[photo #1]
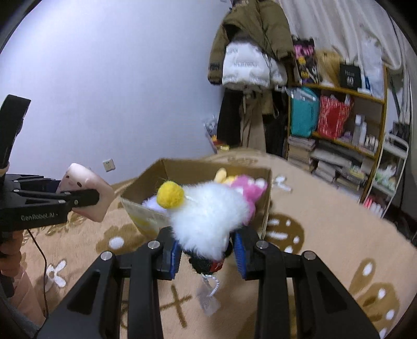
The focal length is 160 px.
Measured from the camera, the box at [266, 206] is 21.3 cm away.
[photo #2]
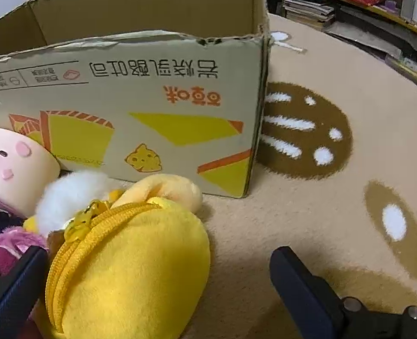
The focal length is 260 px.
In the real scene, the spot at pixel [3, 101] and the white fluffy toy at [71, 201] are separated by 8.8 cm, point to point.
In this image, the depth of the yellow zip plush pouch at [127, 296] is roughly 8.8 cm.
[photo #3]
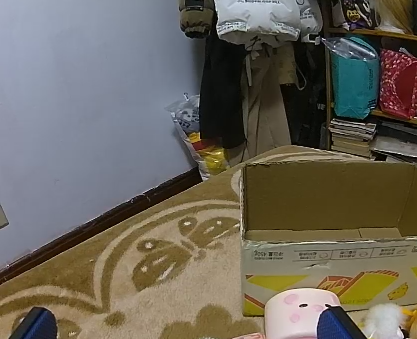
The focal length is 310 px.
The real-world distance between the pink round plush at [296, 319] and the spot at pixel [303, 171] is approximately 18.9 cm.
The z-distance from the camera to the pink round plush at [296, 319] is 24.6 cm.
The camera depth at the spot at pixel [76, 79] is 107.5 cm.
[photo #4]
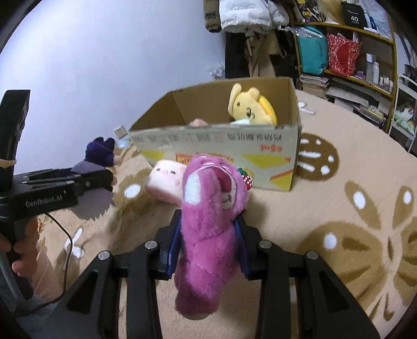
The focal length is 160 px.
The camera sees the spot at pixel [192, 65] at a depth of 106.3 cm.
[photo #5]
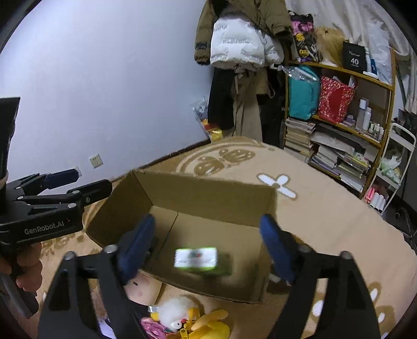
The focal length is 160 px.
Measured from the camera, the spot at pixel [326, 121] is 71.8 cm away.
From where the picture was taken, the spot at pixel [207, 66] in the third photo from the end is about 124.1 cm away.
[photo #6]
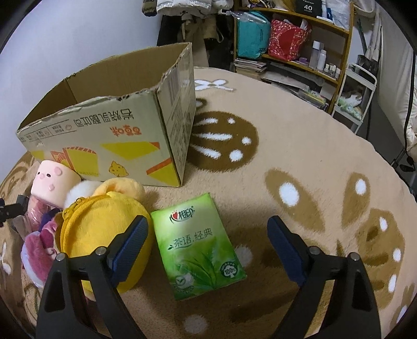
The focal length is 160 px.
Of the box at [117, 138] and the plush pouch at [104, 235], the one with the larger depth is the box.
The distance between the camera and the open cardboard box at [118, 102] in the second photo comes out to 12.2 cm.
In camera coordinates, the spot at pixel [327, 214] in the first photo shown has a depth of 29.8 cm.
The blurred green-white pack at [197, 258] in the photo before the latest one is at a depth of 17.3 cm.
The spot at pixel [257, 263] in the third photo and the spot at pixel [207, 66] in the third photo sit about 110.3 cm from each other.
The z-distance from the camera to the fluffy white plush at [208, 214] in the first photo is 10.0 cm.
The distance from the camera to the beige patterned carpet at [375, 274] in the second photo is 13.5 cm.
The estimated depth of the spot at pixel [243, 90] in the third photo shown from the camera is 125.2 cm.
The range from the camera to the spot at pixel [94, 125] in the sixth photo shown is 9.5 cm.
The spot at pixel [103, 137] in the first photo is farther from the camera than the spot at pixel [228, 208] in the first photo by 91.2 cm.
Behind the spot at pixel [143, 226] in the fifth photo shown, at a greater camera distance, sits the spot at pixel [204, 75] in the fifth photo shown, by 102.6 cm.
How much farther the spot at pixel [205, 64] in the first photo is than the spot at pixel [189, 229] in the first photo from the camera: 104.8 cm.
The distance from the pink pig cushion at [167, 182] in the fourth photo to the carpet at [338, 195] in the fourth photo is 24.9 cm.
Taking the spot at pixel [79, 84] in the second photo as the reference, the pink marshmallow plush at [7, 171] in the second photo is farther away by 2.3 cm.
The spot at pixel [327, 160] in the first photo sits 85.1 cm from the camera.
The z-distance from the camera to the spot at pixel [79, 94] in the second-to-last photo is 72.2 cm.
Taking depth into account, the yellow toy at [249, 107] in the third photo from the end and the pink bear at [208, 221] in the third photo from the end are 20.8 cm apart.
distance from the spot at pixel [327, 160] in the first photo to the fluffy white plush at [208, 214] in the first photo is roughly 110.1 cm
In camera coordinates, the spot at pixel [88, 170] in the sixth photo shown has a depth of 15.2 cm.
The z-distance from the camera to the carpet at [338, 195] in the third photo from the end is 17.3 cm.
